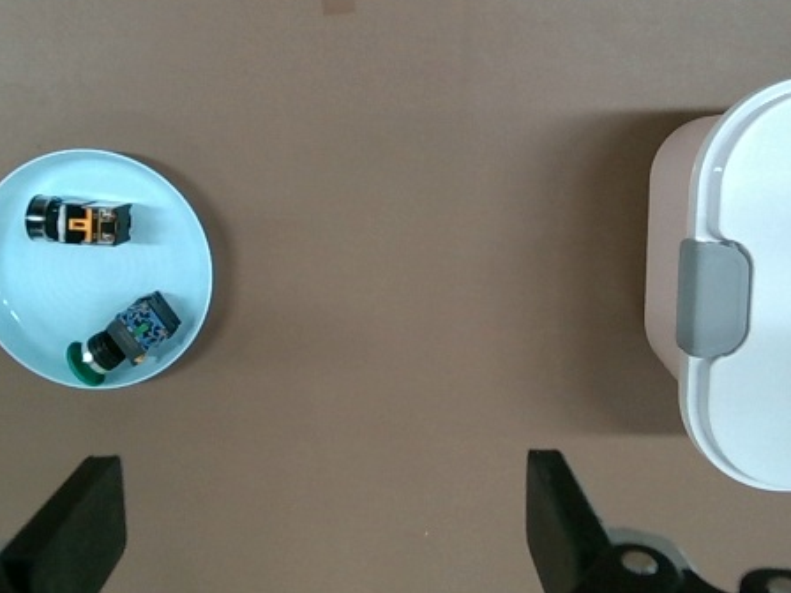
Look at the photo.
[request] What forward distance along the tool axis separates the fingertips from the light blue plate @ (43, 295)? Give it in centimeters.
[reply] 36.8 cm.
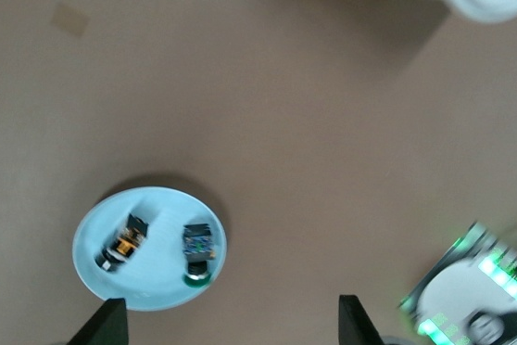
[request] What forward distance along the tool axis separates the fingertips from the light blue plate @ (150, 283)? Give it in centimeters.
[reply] 31.8 cm.
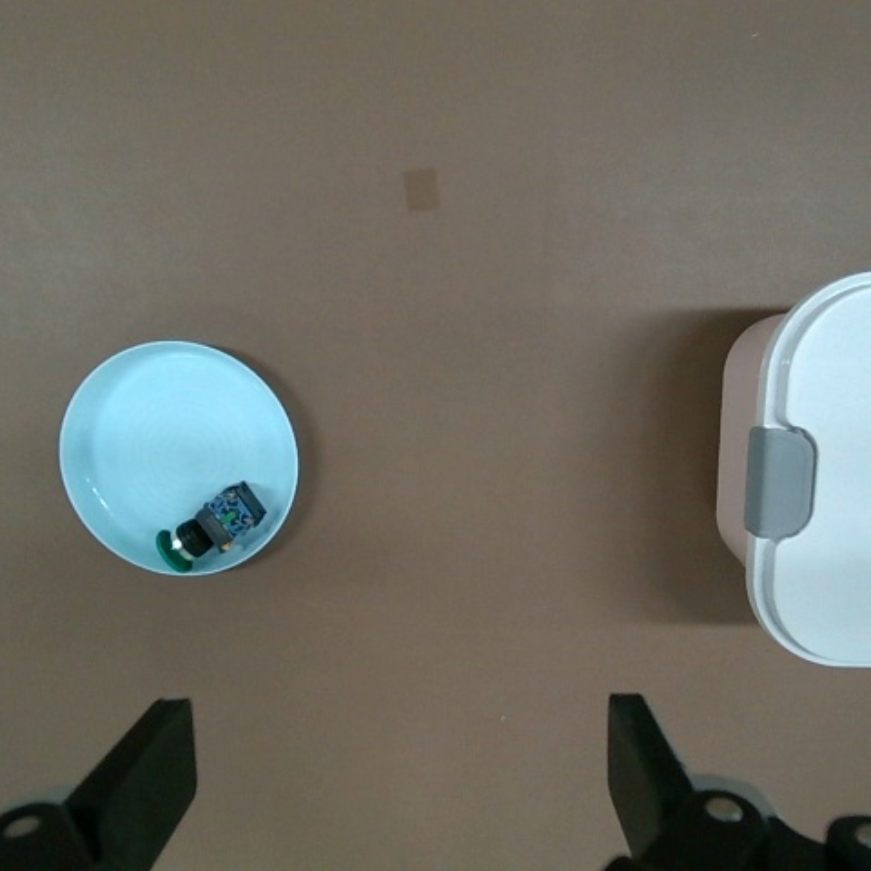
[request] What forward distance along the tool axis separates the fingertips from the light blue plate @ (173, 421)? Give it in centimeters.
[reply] 39.5 cm.
